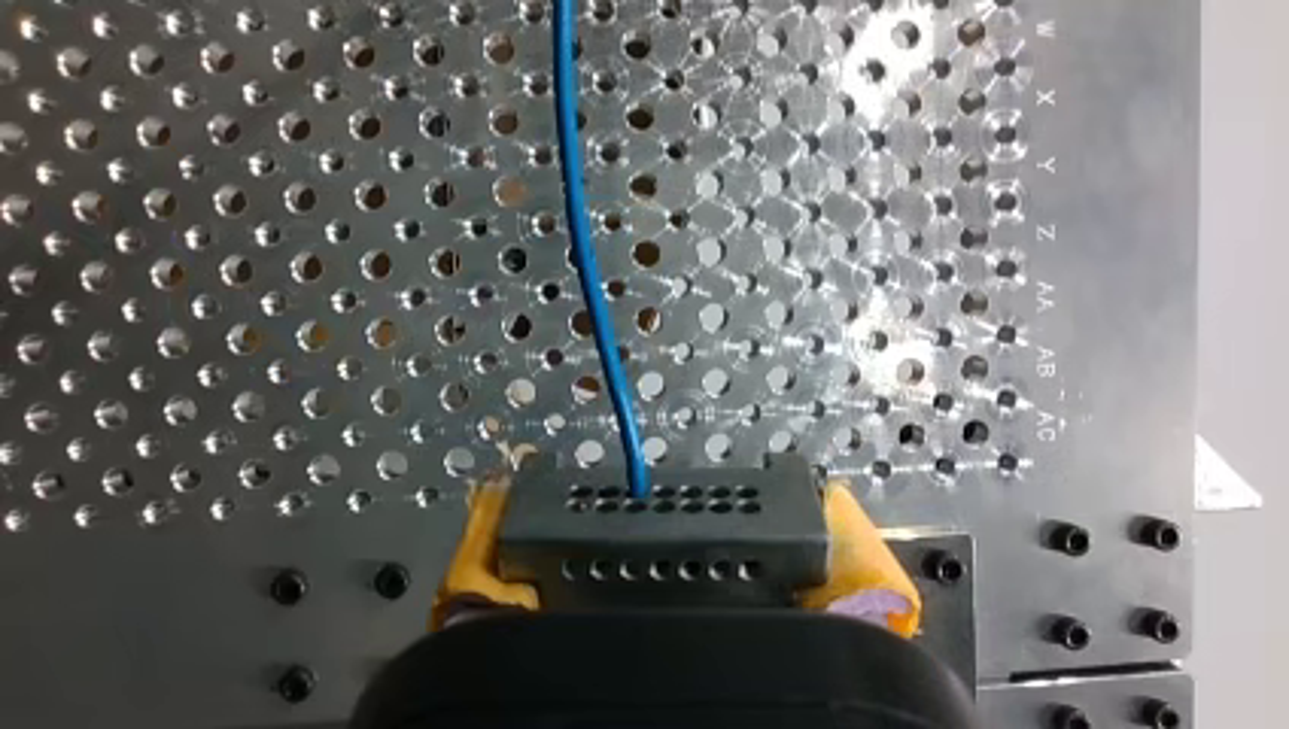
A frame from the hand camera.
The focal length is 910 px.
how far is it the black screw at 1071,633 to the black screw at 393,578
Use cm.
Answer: 21 centimeters
